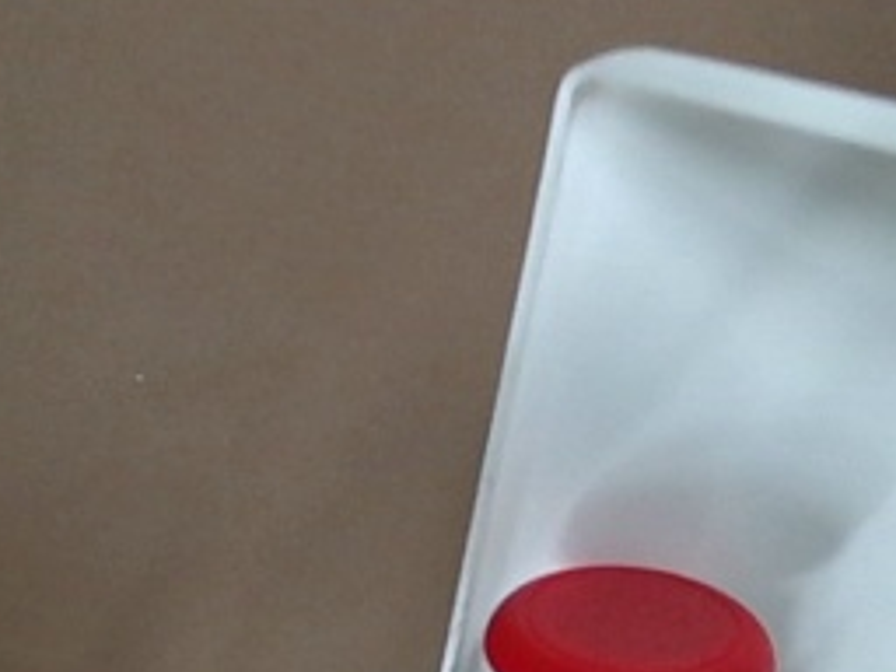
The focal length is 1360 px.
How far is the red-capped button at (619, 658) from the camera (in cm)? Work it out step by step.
Physical size ≈ 4.0 cm
Opposite edges: (488, 658), (775, 658)
Size in pixels = 775 - 488 = 287 px
Distance = focal length · physical size / size in pixels = 1360 · 4.0 / 287 = 19.0 cm
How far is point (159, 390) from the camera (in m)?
0.356
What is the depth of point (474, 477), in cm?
35.8
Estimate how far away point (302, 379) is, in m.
0.353
